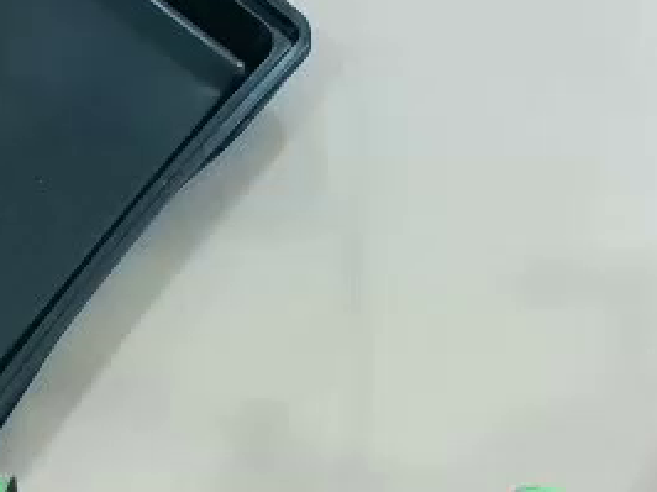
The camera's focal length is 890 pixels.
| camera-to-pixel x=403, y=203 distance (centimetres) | 28.4 |
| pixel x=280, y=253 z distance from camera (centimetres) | 27.1 |
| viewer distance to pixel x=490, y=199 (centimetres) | 29.2 |
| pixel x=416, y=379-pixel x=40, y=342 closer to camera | pixel x=40, y=342 |
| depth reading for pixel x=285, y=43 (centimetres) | 25.5 |
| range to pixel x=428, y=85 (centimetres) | 29.3 |
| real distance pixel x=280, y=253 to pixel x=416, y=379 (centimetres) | 5.8 |
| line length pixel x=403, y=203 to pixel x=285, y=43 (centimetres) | 6.6 |
